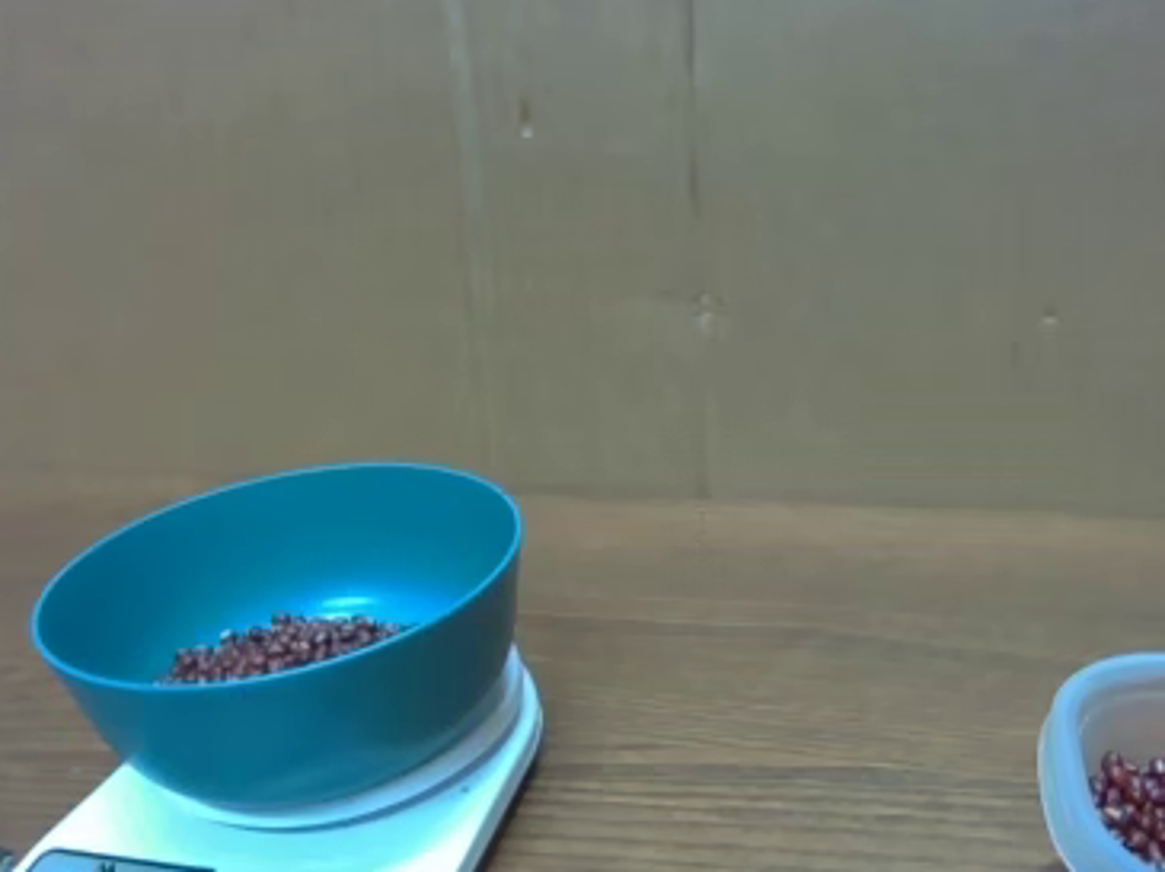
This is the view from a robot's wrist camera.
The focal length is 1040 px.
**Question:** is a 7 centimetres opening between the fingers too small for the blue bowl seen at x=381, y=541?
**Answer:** Yes.

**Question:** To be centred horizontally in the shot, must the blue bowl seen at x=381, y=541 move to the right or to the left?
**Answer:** right

